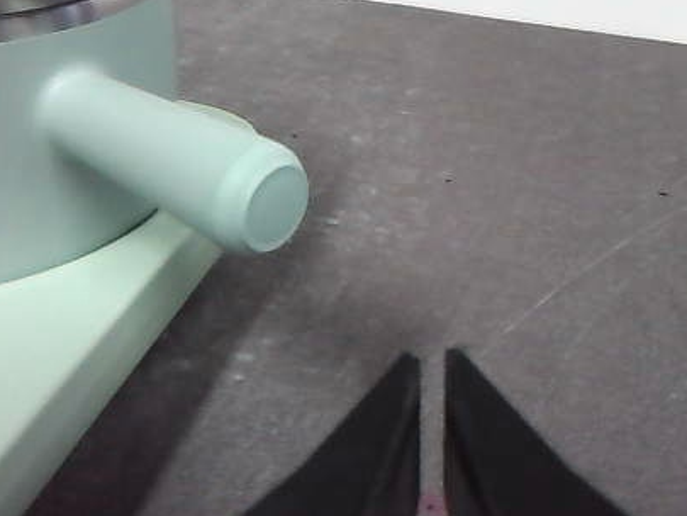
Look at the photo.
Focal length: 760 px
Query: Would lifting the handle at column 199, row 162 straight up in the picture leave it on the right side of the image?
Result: no
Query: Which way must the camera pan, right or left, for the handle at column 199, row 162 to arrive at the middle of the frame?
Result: left
